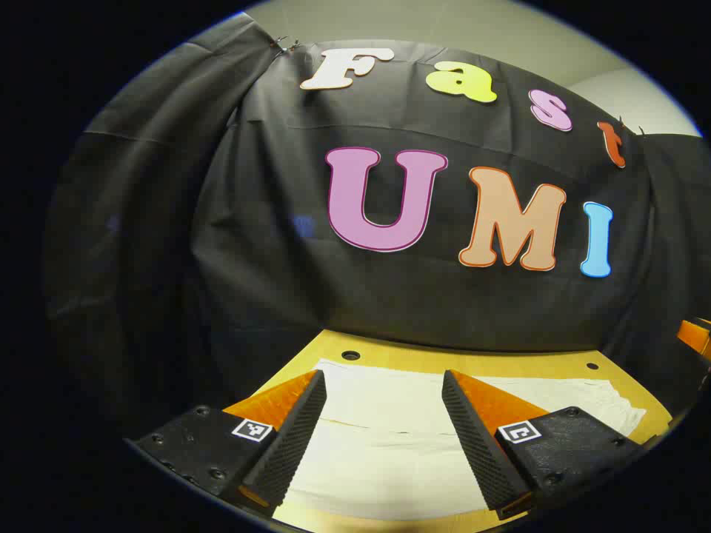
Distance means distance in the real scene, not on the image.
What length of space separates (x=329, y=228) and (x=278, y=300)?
0.298 meters

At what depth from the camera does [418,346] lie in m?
0.675

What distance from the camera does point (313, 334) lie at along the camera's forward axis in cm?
71.2

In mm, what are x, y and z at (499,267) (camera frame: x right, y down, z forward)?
(399, 2, 572)

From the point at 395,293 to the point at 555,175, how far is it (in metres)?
0.668

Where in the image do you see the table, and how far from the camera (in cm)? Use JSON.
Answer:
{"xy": [389, 360], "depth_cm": 57.8}

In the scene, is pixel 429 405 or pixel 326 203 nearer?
pixel 429 405

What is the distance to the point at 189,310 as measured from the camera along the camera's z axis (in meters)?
0.703

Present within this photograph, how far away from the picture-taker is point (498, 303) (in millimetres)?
591

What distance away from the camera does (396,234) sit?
0.609 m

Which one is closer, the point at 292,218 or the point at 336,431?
the point at 336,431

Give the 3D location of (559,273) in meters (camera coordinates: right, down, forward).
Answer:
(0.601, 0.021, 0.512)

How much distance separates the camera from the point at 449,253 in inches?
23.49

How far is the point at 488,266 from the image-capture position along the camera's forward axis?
1.898 feet

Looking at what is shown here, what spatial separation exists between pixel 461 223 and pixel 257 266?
0.620 meters

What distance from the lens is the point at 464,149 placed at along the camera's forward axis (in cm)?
54.4

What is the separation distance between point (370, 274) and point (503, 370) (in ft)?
1.629
